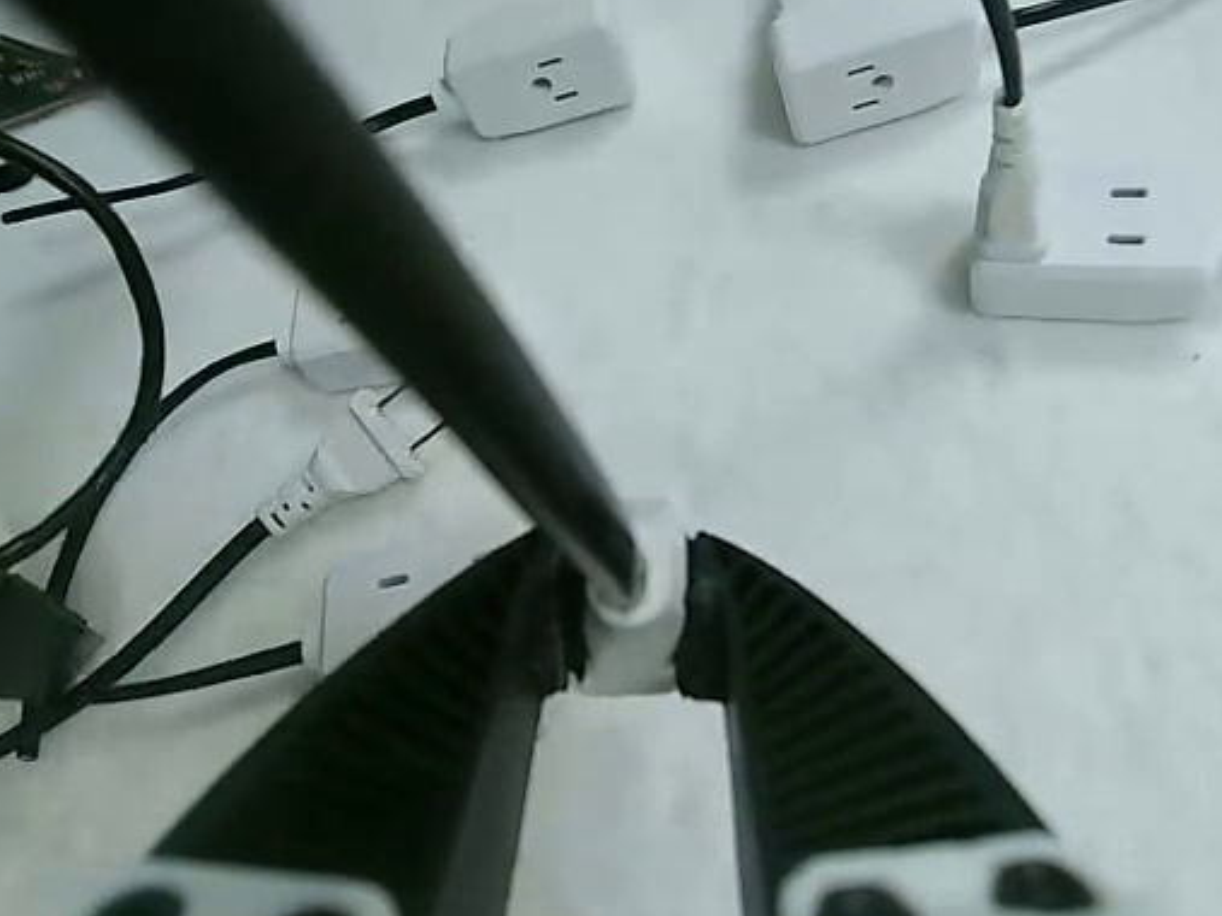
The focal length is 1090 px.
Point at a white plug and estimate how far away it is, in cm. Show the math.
Location: (888, 54)
Endpoints: (772, 45), (977, 45)
Apparent span = 977 - 772 = 205 px
True span ≈ 4.9 cm
Depth = focal length · true span / apparent span = 1090 · 4.9 / 205 = 26.1 cm
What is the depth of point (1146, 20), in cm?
27.8
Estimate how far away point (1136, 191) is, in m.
0.239
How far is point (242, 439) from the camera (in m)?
0.289
